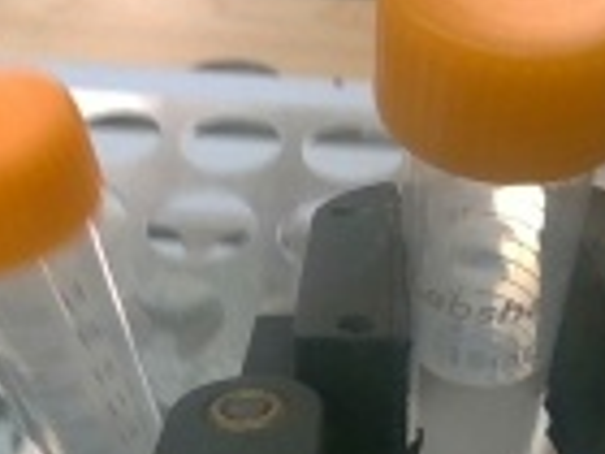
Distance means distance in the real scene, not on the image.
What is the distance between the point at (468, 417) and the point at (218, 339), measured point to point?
2.5 inches
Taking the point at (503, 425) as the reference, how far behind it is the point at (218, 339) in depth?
2.1 inches
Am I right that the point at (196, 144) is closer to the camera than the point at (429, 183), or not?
No
